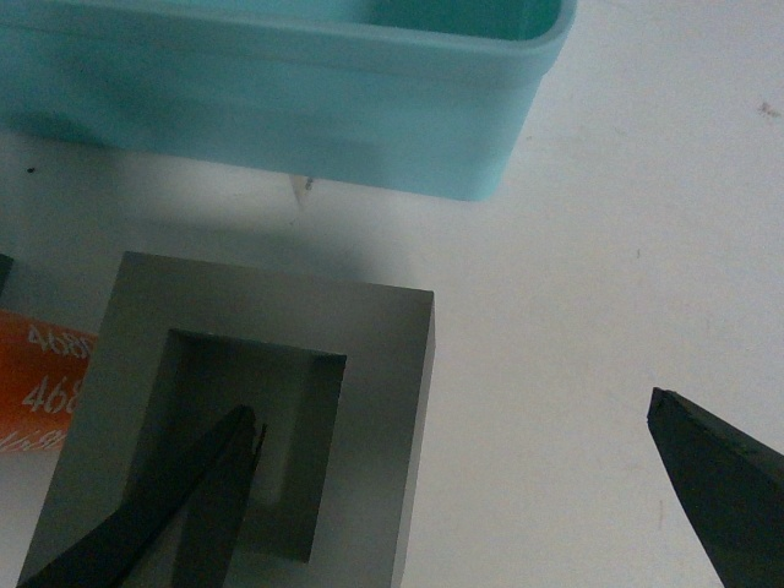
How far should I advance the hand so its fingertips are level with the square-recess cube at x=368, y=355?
Around 23 mm forward.

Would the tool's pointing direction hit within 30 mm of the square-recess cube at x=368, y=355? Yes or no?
yes

